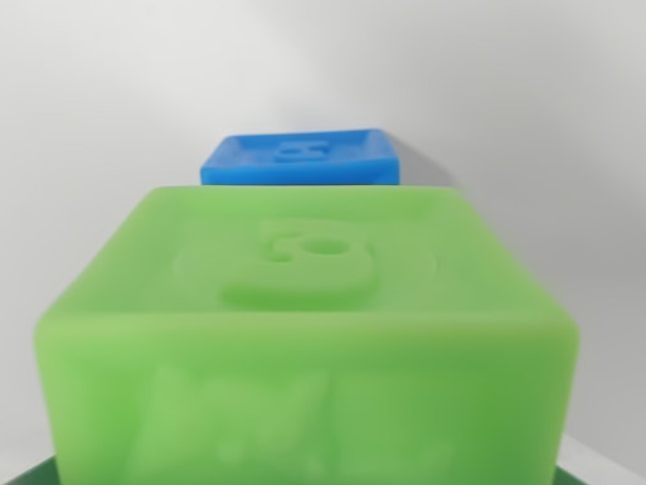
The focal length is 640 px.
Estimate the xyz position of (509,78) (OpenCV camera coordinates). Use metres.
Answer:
(0.062, -0.055, 0.212)

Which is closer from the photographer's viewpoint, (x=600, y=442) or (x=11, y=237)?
(x=11, y=237)

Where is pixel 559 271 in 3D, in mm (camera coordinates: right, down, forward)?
(85, 10, 232)

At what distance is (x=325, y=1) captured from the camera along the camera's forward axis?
20.4 cm

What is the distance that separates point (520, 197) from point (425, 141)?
0.039m

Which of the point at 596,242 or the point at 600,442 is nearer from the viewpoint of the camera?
the point at 596,242

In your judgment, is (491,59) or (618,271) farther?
(618,271)

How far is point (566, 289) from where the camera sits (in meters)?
0.235

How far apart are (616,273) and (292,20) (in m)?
0.145

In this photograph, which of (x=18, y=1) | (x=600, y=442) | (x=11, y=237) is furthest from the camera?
(x=600, y=442)

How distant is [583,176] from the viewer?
0.222m

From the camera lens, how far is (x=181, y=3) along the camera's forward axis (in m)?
0.204

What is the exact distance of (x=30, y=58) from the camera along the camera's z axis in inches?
8.19

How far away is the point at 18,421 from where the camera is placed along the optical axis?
24.7cm

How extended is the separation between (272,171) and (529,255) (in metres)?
0.109

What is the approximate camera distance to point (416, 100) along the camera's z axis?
8.42 inches

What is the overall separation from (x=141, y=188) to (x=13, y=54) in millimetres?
59

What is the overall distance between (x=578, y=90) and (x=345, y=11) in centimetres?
8.2

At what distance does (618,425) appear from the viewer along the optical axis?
0.251 m

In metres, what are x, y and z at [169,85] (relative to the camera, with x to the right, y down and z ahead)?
(-0.051, -0.053, 0.211)

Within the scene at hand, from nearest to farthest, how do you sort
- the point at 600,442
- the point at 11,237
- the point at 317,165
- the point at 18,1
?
1. the point at 317,165
2. the point at 18,1
3. the point at 11,237
4. the point at 600,442

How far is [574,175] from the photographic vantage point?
22.2 cm
